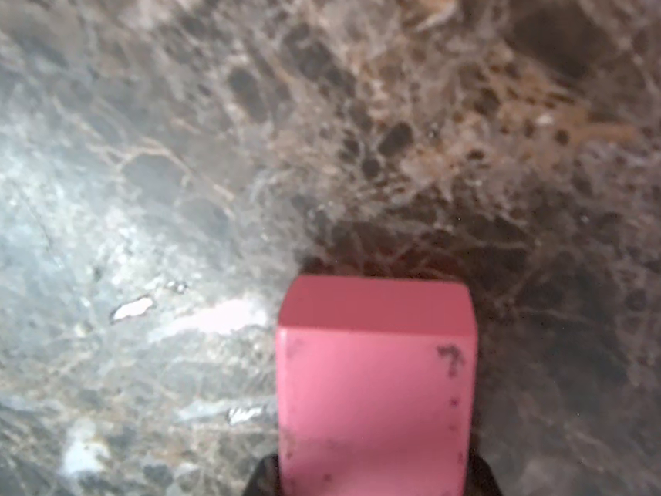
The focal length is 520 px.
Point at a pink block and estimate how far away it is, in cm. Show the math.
Position in the image: (378, 342)
Endpoints: (280, 454), (467, 454)
Span in pixels = 467 − 280 = 187 px
Real span ≈ 2.8 cm
Distance from the camera = focal length × real span ÷ span in pixels = 520 × 2.8 ÷ 187 = 7.8 cm
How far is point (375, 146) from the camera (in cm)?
7.7
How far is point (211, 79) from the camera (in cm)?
7.6
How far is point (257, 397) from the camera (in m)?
0.094
